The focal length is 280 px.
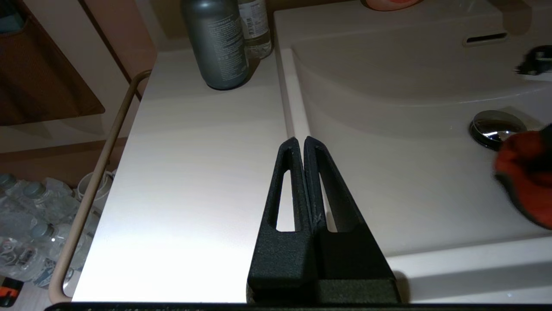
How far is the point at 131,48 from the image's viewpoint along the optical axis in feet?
1.811

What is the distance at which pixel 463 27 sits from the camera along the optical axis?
1.332 ft

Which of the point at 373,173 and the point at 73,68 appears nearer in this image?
the point at 373,173

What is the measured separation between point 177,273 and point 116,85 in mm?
510

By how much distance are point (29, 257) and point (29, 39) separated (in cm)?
50.7

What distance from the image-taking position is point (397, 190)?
1.176 ft

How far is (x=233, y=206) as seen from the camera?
0.995 feet

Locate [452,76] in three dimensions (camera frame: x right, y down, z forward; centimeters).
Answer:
(28.7, -13.8, 44.6)

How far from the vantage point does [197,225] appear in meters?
0.292

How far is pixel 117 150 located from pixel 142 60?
0.842 ft

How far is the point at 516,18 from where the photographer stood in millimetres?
399

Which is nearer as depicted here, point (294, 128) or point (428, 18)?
point (294, 128)

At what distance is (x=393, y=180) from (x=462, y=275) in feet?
0.590

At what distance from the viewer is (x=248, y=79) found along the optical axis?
0.458 m

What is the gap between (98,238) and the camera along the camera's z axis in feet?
0.957

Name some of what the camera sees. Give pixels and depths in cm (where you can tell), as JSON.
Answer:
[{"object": "counter", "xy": [194, 172], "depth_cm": 33.9}, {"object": "chrome drain plug", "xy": [496, 127], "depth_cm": 40.1}, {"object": "towel", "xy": [524, 172]}]

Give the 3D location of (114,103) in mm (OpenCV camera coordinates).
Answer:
(-381, -136, 646)

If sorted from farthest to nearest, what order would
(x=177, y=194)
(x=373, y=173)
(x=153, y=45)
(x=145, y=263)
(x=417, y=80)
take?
1. (x=153, y=45)
2. (x=417, y=80)
3. (x=373, y=173)
4. (x=177, y=194)
5. (x=145, y=263)
